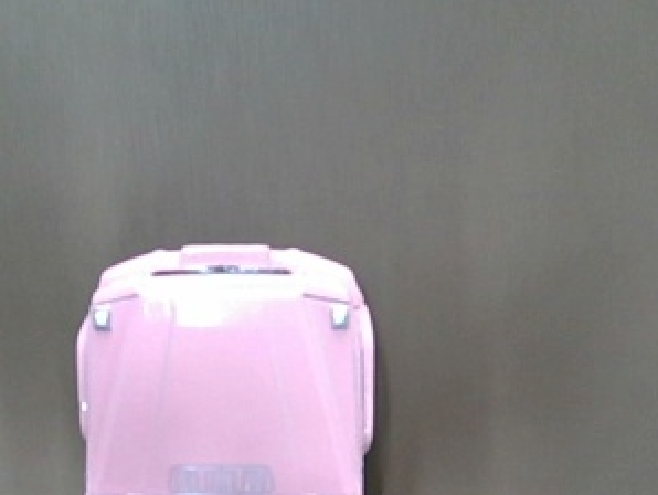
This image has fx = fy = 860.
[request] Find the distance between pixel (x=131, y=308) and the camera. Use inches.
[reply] Depth: 4.7 in.
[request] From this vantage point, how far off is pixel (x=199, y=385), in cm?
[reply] 11.8 cm.
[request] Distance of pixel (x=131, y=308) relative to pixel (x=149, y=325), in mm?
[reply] approx 3 mm
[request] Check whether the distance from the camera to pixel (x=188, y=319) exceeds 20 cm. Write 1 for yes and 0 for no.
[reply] 0
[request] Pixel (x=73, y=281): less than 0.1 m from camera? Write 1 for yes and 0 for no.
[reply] 0
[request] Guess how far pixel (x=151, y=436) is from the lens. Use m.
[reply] Close to 0.118 m.
